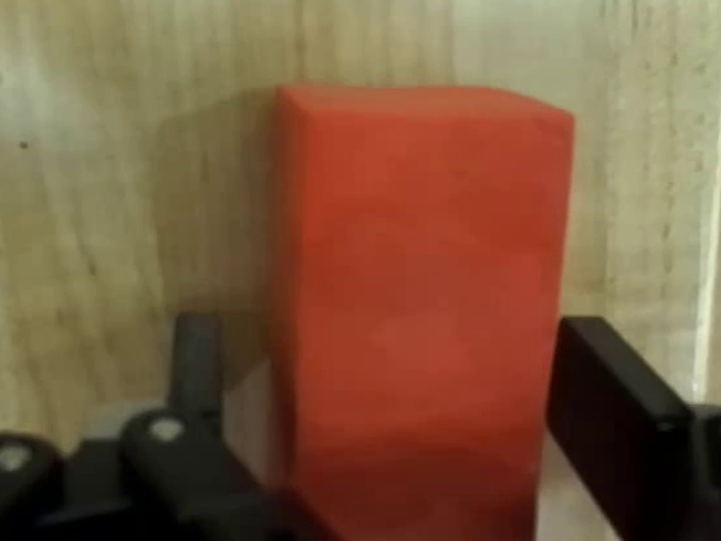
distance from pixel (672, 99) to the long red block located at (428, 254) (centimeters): 6.8
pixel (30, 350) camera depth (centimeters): 16.5
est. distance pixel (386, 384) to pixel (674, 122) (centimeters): 7.8
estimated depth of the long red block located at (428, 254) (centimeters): 13.4
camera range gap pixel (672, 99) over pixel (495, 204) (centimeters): 4.2
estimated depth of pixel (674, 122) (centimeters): 17.8
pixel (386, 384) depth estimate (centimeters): 13.7
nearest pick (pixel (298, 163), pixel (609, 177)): pixel (298, 163)
